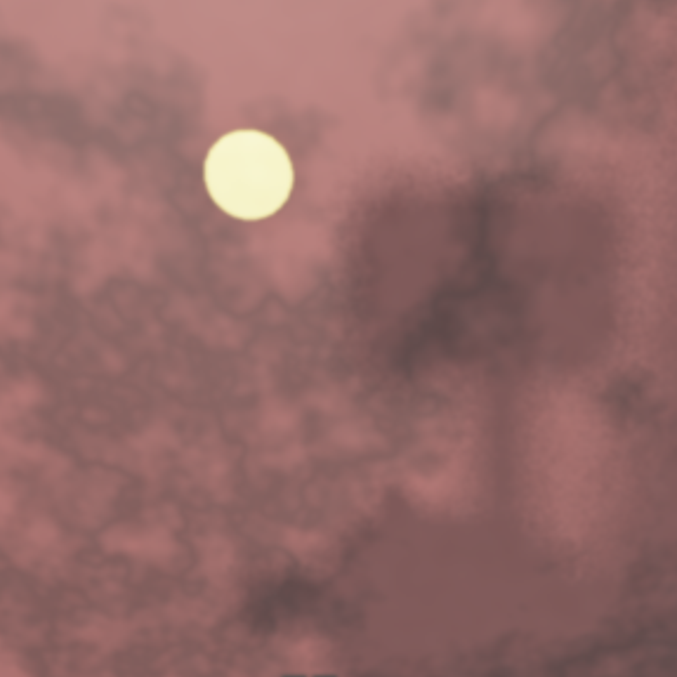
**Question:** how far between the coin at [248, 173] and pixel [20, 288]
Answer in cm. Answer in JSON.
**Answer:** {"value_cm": 6.2}

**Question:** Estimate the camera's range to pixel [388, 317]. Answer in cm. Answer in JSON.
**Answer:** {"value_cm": 20.5}

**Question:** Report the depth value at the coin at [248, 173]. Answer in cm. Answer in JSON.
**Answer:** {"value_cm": 19.0}

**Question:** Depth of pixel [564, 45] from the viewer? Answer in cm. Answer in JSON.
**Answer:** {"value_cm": 18.2}

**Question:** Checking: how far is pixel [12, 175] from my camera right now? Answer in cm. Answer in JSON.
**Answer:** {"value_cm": 19.2}

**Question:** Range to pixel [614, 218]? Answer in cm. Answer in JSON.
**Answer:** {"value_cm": 19.6}

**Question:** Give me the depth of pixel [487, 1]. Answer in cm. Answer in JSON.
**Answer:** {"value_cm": 17.9}

